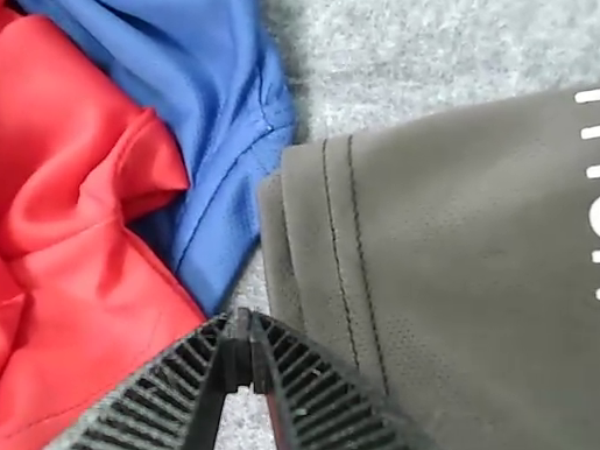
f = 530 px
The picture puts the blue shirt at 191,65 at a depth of 14.9 centimetres.
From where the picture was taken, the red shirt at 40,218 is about 13.3 centimetres away.
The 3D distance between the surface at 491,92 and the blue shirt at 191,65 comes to 8.0 centimetres.
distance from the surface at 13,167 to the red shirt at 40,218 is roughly 1.7 centimetres
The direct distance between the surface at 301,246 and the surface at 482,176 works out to 4.6 centimetres.
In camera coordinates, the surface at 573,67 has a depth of 13.1 centimetres.
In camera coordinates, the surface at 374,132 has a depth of 13.2 centimetres.
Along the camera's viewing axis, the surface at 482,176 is 12.6 centimetres out.
